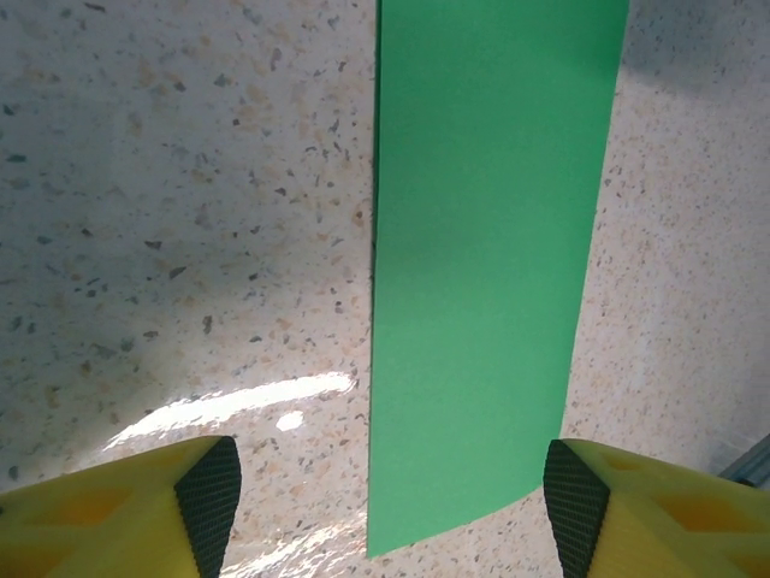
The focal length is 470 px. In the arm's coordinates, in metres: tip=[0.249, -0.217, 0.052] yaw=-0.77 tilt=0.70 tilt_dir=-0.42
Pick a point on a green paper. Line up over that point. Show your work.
Green paper: at (498, 87)
Where the gripper would land: (293, 385)
Offset right in the picture ≈ 0.073 m
Offset up in the picture ≈ 0.082 m
Picture right, in the arm's axes = (cos(yaw), sin(yaw)) = (cos(-0.77), sin(-0.77)) = (0.718, -0.696)
Picture up, in the arm's axes = (-sin(yaw), cos(yaw)) = (0.696, 0.718)
Move = offset right × picture right + offset up × picture up = 0.073 × (0.718, -0.696) + 0.082 × (0.696, 0.718) = (0.109, 0.008) m
Goal = tip + move = (0.249, -0.217) + (0.109, 0.008) = (0.358, -0.209) m
Length of the move = √(0.109² + 0.008²) = 0.109 m
Lined up before moving (within 0.02 m)? 0.109 ≥ 0.02, so no
